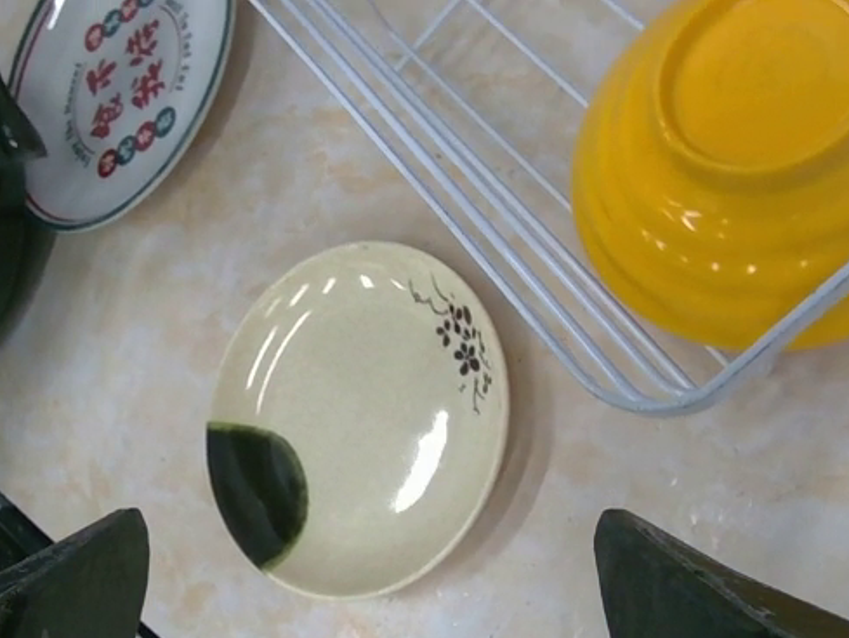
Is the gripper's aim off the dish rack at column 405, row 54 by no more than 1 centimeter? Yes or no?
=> No.
